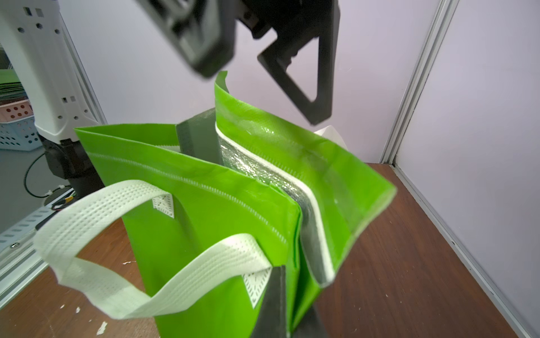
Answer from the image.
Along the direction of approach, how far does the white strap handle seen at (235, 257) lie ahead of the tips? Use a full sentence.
In the pointing direction, the distance still to close between the jaws and the white strap handle seen at (235, 257) is 0.9cm.
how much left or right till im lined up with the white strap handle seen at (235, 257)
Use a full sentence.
The left-right offset of the white strap handle seen at (235, 257) with respect to the end effector is 2.3cm left.
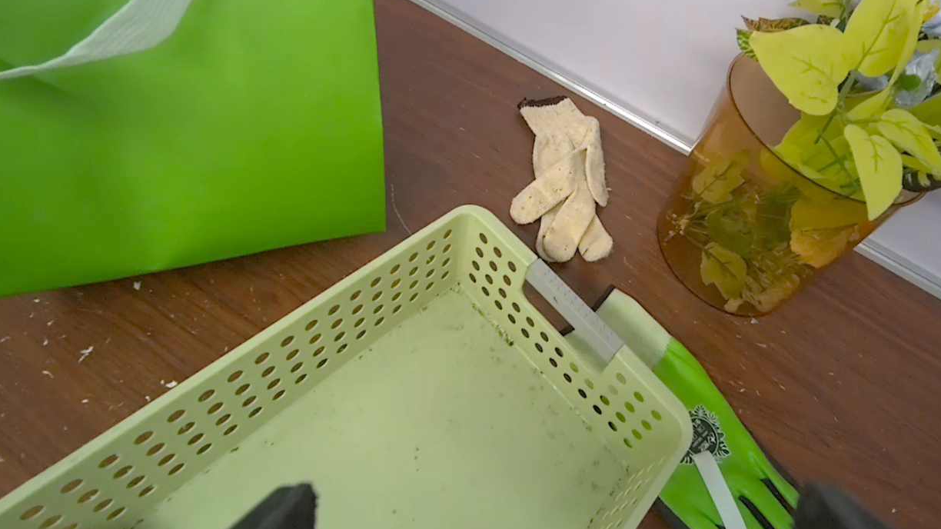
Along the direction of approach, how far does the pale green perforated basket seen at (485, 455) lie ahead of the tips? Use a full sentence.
In the pointing direction, the distance still to close between the jaws and the pale green perforated basket seen at (485, 455) is 19.3cm.
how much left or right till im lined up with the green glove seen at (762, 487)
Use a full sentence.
The left-right offset of the green glove seen at (762, 487) with respect to the end effector is 16.5cm right.
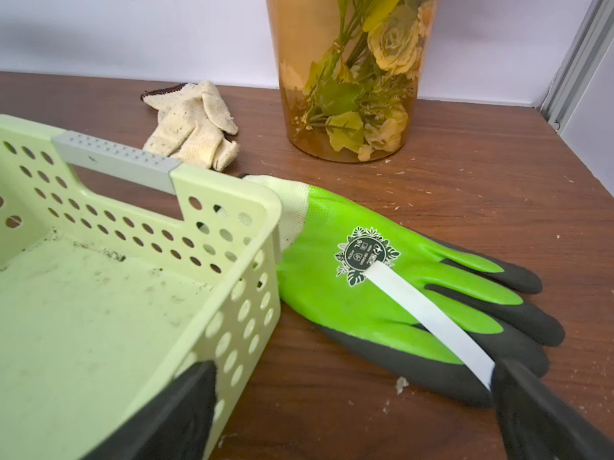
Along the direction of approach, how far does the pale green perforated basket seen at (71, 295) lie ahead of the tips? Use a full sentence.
In the pointing direction, the distance still to close between the jaws and the pale green perforated basket seen at (71, 295) is 8.6cm.
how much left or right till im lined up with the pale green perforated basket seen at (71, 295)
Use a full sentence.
The left-right offset of the pale green perforated basket seen at (71, 295) with respect to the end effector is 17.8cm left.
